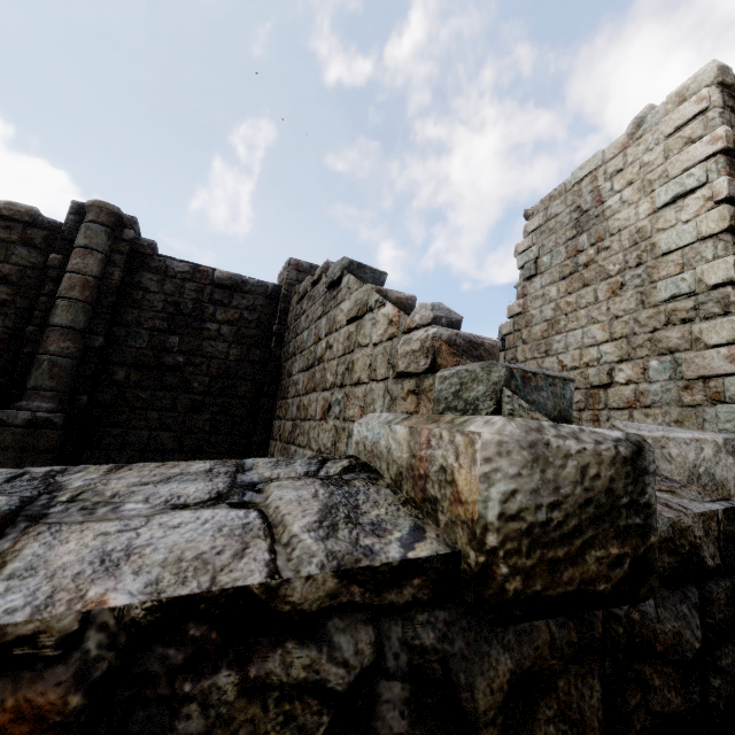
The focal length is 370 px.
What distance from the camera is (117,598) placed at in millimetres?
575

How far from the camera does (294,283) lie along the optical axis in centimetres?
1030

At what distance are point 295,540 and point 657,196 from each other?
8.11 metres

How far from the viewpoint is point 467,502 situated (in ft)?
2.77

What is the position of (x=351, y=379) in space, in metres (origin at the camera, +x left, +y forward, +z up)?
(0.21, 4.93, -0.16)

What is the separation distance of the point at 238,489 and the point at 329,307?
5.72 meters

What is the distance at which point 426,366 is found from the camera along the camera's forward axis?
131 inches

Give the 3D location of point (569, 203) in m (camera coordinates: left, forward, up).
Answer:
(-4.54, 8.27, 3.68)

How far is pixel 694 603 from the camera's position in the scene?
3.86 feet

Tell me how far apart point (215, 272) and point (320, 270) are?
12.6ft

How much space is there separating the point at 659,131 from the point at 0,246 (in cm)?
1320

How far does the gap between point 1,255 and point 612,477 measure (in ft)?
37.1

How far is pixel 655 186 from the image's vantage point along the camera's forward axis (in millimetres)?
6371

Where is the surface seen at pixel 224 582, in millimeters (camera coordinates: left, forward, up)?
(248, 638, -374)

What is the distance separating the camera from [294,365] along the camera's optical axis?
8.08m

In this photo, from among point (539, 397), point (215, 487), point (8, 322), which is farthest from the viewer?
point (8, 322)

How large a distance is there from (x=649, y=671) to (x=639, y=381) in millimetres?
6331

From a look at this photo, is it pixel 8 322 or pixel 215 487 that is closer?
pixel 215 487

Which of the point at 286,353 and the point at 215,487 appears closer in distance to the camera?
the point at 215,487

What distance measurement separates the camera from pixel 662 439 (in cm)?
179

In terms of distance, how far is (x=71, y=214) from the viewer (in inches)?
327

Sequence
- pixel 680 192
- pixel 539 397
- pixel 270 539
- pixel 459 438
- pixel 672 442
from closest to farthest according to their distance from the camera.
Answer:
pixel 270 539 → pixel 459 438 → pixel 672 442 → pixel 539 397 → pixel 680 192

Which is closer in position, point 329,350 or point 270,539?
point 270,539
